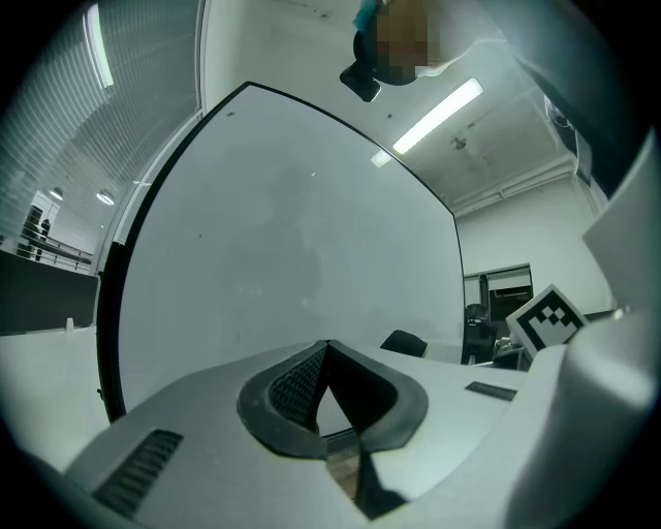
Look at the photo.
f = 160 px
Question: Depth of point (342, 189) from the viewer, in centimeters? No need to be exact. Leave out the unit.
Answer: 34

Question: Out of point (248, 344) and point (427, 157), which is closer in?
Answer: point (248, 344)

Question: What depth would a depth sensor at the camera report for point (388, 249), in centimeters? No need to be exact. Leave out the unit.
Answer: 37

Question: What's the length of the vector from point (462, 262) to point (313, 304), in centimeters? No need to be exact. Leave out the unit.
Answer: 86

Question: When you look at this picture and think about how far things are from the camera, which would you say is nearer, point (313, 304) or point (462, 262)?
Answer: point (313, 304)

Question: Tell me if point (430, 142) is nearer to the camera than 400 centimeters. Answer yes or no.
Answer: Yes.

